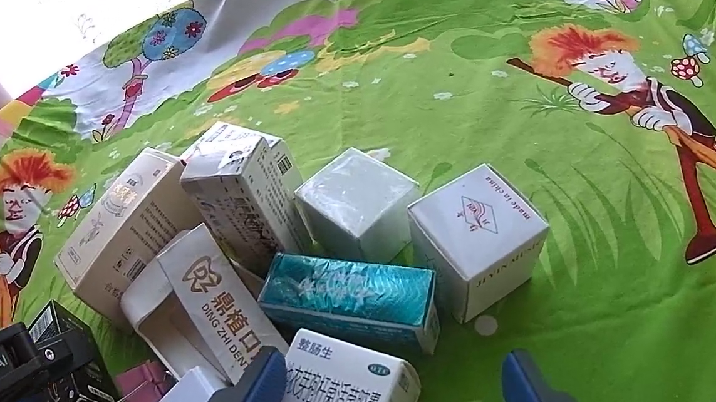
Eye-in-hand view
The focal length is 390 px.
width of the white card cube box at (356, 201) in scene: 5.0 centimeters
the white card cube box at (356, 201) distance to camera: 16.4 centimeters
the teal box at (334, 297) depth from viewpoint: 14.2 centimeters
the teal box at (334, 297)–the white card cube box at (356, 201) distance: 4.5 centimeters
